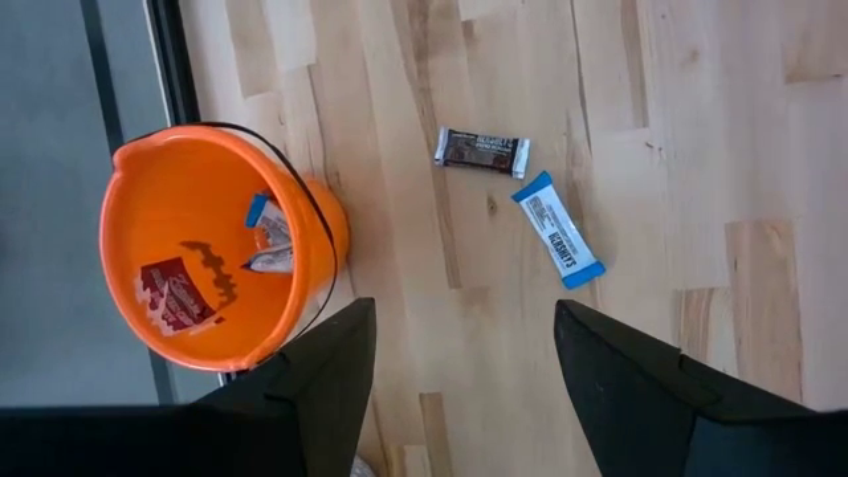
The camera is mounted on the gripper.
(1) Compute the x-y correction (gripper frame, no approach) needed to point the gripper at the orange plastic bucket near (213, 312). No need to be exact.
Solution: left by 19 cm, down by 12 cm
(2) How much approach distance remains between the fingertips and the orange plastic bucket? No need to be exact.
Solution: 21 cm
